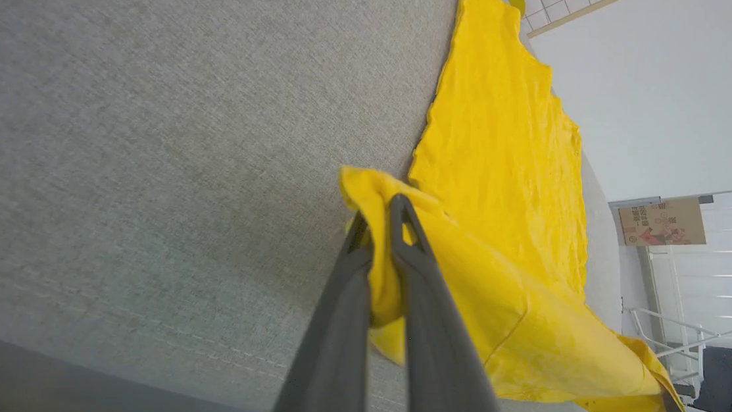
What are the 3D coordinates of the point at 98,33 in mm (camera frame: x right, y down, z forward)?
(-98, -63, 111)

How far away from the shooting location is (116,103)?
11.6 centimetres

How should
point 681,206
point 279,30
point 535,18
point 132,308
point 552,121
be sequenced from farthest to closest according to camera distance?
1. point 681,206
2. point 535,18
3. point 552,121
4. point 279,30
5. point 132,308

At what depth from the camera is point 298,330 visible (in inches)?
6.71

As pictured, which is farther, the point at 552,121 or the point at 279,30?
the point at 552,121

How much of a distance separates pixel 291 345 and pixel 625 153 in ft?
5.383

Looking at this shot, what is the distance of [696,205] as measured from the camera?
1973mm

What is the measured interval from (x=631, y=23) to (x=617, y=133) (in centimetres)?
49.0

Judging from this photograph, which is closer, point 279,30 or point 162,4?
point 162,4

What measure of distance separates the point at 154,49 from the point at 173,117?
27mm

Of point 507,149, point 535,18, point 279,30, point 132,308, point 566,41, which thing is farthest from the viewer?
point 566,41

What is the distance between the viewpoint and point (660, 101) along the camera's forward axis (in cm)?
106.0

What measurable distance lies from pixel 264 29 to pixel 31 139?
10.0cm

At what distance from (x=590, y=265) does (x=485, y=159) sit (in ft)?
1.142

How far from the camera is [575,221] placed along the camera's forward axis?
16.10 inches

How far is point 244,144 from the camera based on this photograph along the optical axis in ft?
0.475

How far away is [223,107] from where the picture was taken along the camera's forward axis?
13.9cm

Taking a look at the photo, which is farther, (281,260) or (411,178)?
(411,178)

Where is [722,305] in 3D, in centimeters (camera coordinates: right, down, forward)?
(288.3, 81.6, 243.4)

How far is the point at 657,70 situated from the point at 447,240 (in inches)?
53.24

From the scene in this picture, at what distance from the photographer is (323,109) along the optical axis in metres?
0.168

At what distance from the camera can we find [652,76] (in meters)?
0.997

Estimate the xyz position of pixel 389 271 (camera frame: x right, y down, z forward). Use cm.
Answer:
(0.6, 1.6, 8.3)
